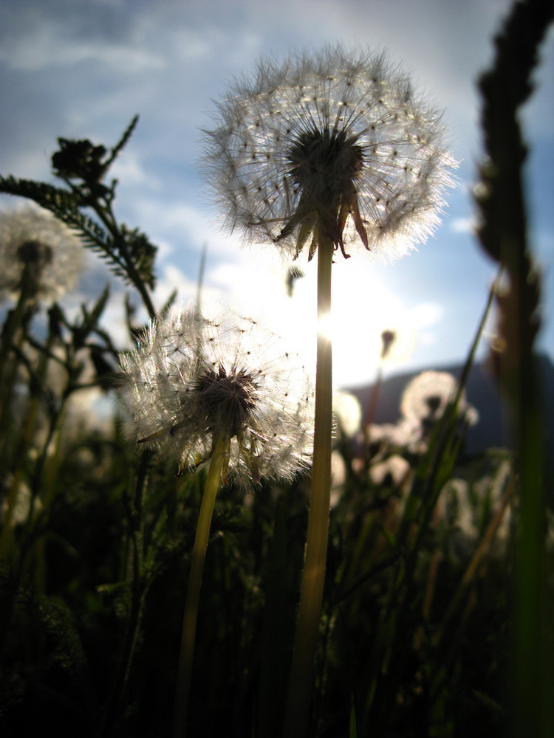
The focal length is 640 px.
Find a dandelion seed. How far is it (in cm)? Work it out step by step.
Pixel: (331, 154)
Edges: (207, 134), (448, 172)
Size in the image = sqrt((448 - 207)^2 + (172 - 134)^2) = 244 px
Actual size: about 4.7 cm
Distance from the camera = focal length * actual size / size in the image = 640 * 4.7 / 244 = 12.3 cm
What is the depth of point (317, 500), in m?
0.097
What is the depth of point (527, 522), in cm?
6.2
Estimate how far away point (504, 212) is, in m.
0.054
